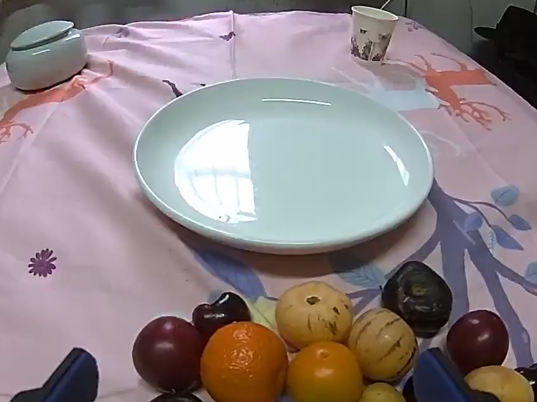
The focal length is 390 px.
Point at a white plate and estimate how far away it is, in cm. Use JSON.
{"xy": [280, 166], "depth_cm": 34.0}
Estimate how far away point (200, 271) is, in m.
0.26
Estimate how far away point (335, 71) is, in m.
0.51
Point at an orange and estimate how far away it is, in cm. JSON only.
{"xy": [245, 356], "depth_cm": 18.1}
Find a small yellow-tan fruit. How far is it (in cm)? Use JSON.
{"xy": [312, 313], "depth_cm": 20.4}
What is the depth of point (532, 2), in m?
1.02
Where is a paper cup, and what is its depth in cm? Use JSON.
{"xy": [372, 23], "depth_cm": 48.2}
